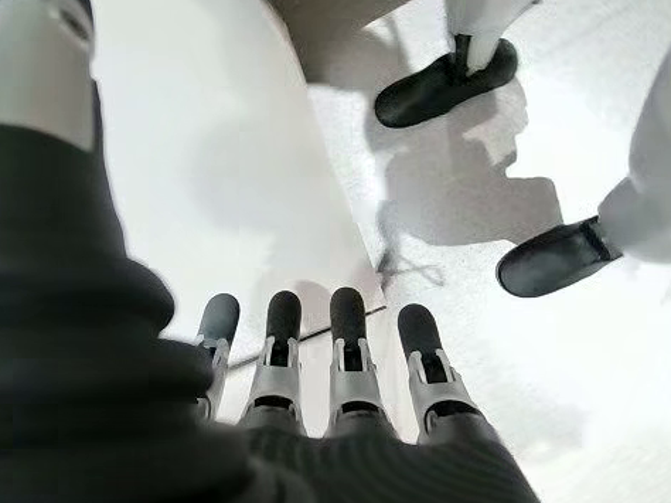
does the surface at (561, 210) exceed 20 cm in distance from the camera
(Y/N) Y
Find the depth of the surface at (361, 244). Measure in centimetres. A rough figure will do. 56 cm
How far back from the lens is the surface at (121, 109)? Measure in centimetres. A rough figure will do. 18 cm
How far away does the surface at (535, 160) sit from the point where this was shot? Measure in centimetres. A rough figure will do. 56 cm
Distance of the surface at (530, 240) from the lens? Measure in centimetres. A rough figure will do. 56 cm
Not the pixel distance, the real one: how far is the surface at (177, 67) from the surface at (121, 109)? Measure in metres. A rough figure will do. 0.08 m
